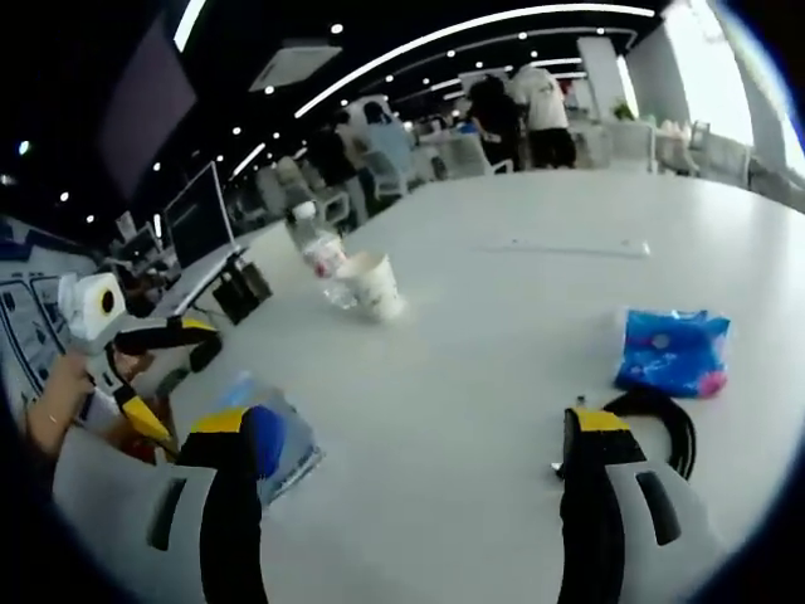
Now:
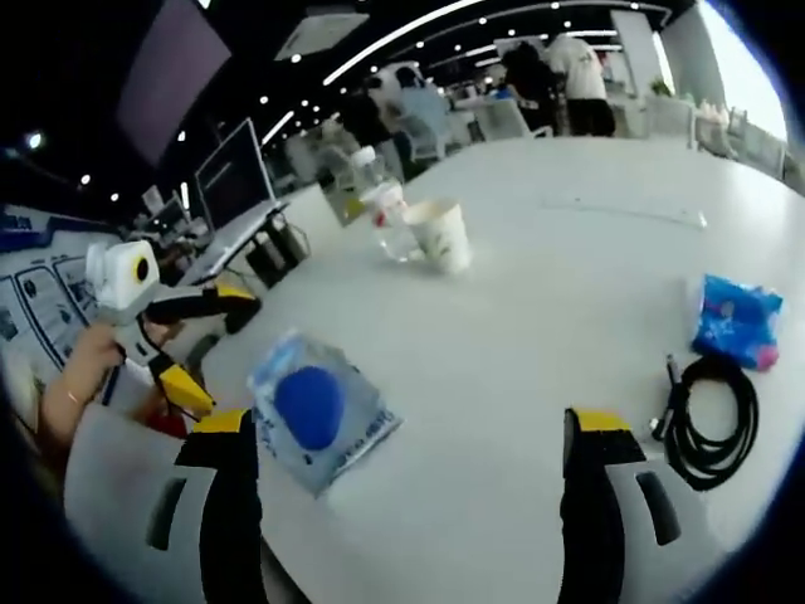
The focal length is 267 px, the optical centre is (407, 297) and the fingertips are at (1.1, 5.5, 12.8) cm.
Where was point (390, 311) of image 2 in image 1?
[327, 357]
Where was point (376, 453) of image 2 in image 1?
[305, 481]
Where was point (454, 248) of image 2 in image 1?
[385, 299]
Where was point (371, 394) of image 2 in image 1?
[305, 431]
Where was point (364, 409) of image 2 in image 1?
[298, 443]
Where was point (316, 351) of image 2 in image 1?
[265, 392]
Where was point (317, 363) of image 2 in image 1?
[265, 402]
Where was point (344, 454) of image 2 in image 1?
[280, 480]
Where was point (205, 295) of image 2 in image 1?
[170, 326]
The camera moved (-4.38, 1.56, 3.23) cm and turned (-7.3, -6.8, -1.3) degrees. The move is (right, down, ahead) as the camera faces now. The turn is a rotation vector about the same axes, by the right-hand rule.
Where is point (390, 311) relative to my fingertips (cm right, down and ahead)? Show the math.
In image 1: (327, 357)
Lens distortion: too large to triangulate
Depth by eye ≈ 31.5 cm
Right of the camera = (x − centre x) × depth ÷ focal length = (390 − 407) × 31.5 ÷ 267 = -2.0 cm
Down from the camera = (y − centre y) × depth ÷ focal length = (311 − 297) × 31.5 ÷ 267 = 1.7 cm
Offset = (right, down, depth) − fingertips = (-2.0, 1.7, 31.5) − (1.1, 5.5, 12.8) = (-3.1, -3.8, 18.7) cm
Between the fingers? no
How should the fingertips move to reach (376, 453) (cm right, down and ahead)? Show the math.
In image 1: (305, 481)
Lens distortion: too large to triangulate
Depth by eye ≈ 18.3 cm
Right of the camera ≈ -2.4 cm
Down from the camera ≈ 12.3 cm
Offset = (right, down, depth) − fingertips = (-2.4, 12.3, 18.3) − (1.1, 5.5, 12.8) = (-3.5, 6.8, 5.5) cm
Between the fingers? no
